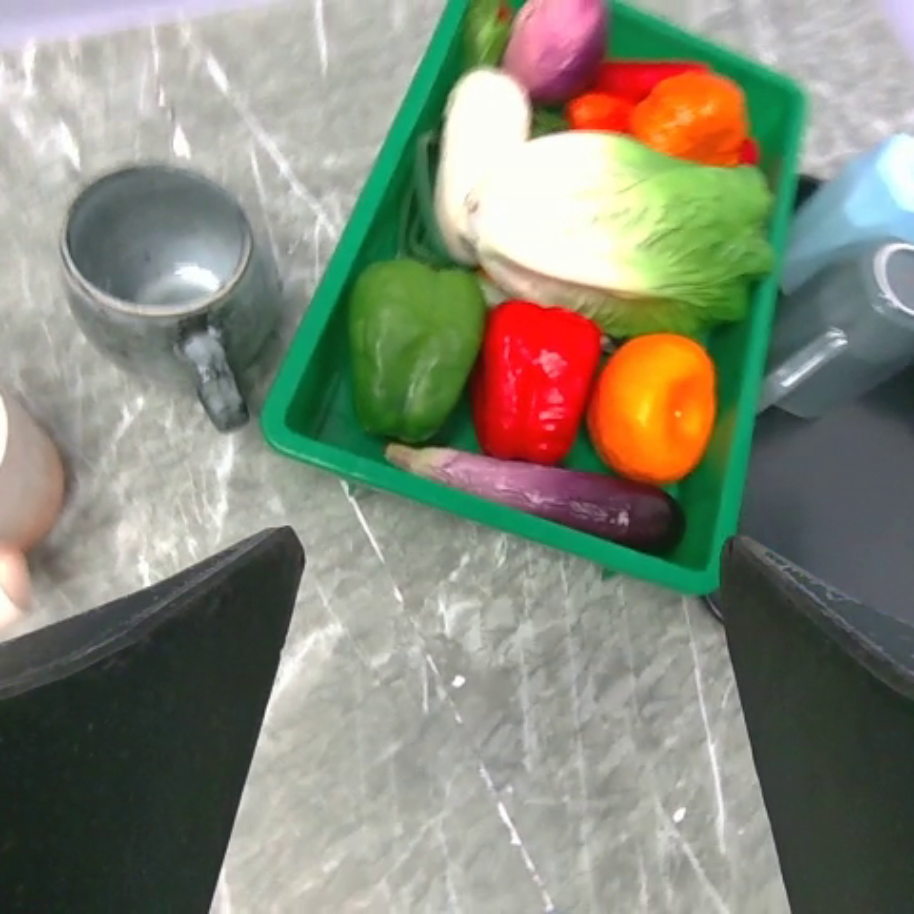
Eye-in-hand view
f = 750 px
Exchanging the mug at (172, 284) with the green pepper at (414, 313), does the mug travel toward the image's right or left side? right
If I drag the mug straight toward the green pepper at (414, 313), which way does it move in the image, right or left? right
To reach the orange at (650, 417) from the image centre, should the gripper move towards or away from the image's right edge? towards
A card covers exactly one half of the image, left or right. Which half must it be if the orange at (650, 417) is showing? left
